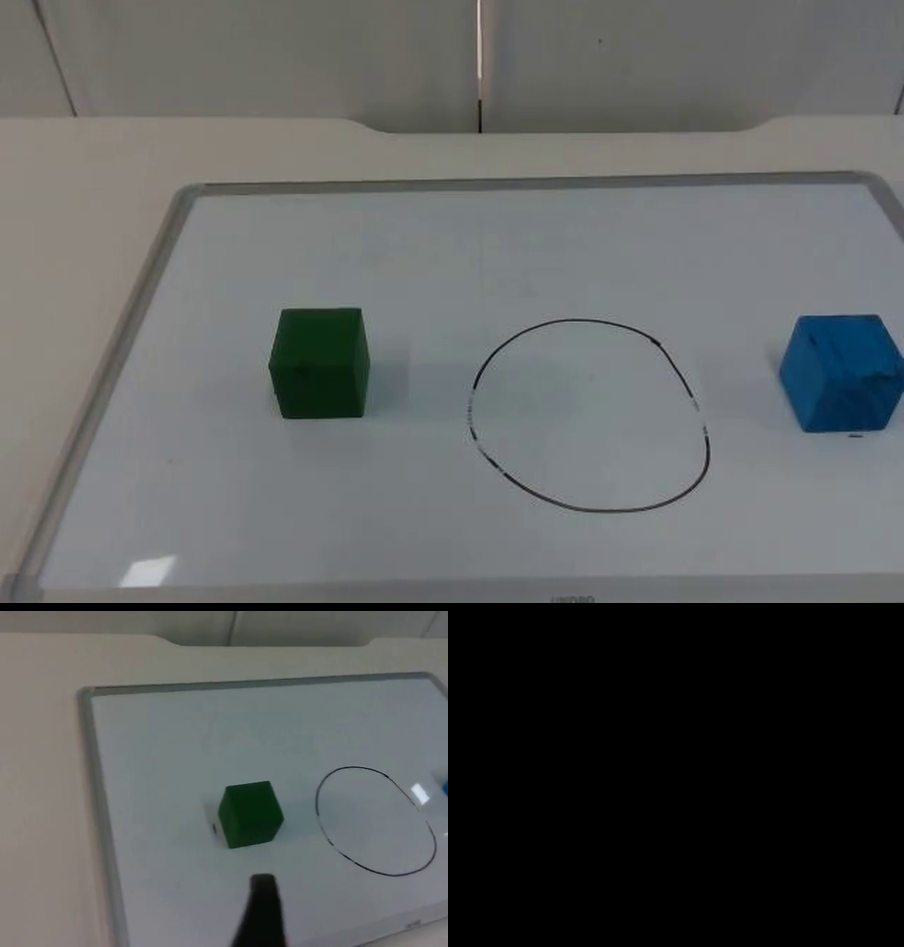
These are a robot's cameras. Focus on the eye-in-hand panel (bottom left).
Width-wise, the green cube at (250,814) comes in at seven centimetres.
The green cube at (250,814) appears at a camera distance of forty-two centimetres.
